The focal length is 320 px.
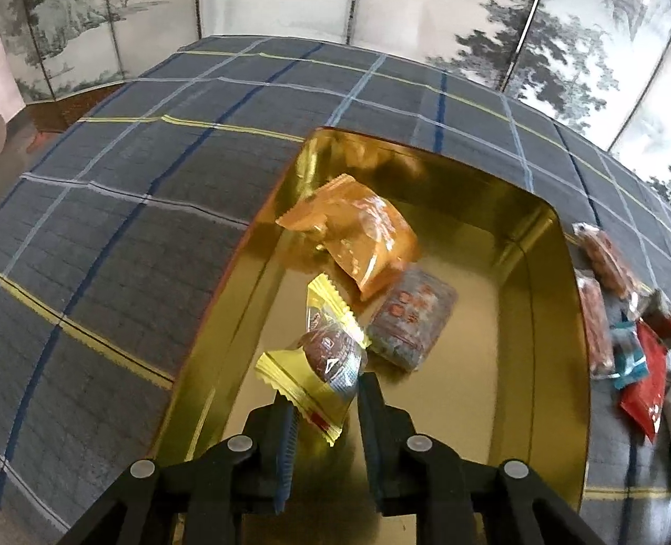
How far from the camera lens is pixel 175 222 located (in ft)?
0.662

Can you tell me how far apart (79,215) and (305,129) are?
212mm

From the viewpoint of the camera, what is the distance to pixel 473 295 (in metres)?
0.194

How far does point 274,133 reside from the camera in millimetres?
270

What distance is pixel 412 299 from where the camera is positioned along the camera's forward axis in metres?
0.159

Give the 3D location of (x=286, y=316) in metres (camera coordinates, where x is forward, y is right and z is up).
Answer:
(0.172, -0.026, -0.023)

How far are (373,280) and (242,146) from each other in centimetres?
17.3

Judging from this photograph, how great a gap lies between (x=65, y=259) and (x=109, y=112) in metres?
0.239

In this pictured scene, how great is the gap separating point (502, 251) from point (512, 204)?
37 mm

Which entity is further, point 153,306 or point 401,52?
point 401,52

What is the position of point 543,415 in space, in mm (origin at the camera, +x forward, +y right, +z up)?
(141, 118, -77)

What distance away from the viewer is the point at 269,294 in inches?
6.98

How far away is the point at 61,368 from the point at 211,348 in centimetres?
11.2

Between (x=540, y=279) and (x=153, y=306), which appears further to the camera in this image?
(x=540, y=279)

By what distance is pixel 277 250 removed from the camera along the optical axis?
0.621 ft

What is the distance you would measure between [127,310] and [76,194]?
0.491 feet

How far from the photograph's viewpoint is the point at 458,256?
210mm

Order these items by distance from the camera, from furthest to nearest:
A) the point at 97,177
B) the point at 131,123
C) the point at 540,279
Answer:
1. the point at 131,123
2. the point at 97,177
3. the point at 540,279

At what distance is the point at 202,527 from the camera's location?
45mm

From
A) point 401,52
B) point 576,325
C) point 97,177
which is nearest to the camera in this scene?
point 576,325

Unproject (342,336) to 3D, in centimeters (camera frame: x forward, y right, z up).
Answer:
(11.8, 0.2, -2.4)

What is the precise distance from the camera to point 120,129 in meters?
0.270
